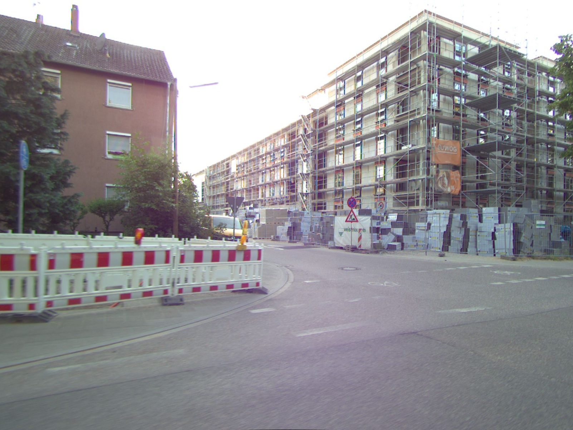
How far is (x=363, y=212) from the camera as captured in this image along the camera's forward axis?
23168 mm

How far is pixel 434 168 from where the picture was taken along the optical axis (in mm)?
24138

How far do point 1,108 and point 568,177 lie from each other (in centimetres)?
4306

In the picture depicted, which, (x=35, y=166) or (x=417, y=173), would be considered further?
(x=417, y=173)

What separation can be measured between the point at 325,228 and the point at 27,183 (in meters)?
17.4

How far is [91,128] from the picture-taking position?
62.6ft

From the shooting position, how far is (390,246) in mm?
19640

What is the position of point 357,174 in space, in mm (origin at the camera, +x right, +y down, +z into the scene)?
(6378, -3468, 31395)

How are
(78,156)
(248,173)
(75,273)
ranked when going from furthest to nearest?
1. (248,173)
2. (78,156)
3. (75,273)

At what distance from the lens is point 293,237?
2811 cm

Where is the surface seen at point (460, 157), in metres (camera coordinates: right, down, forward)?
(13.39, -4.24, 27.04)

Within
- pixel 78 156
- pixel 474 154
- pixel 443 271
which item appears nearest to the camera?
pixel 443 271

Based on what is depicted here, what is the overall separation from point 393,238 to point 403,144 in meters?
8.31

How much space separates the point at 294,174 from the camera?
41.5 m

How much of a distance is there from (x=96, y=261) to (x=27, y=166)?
5.31 m

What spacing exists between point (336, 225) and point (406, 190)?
25.2 ft

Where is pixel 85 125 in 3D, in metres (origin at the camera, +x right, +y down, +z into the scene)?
(-10.73, -4.58, 18.96)

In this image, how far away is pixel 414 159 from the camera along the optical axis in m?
28.2

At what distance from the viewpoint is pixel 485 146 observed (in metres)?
25.4

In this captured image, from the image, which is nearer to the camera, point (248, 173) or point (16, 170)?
point (16, 170)

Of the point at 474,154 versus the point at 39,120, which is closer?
the point at 39,120

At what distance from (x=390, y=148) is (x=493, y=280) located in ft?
64.1

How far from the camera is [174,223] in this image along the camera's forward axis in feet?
50.3
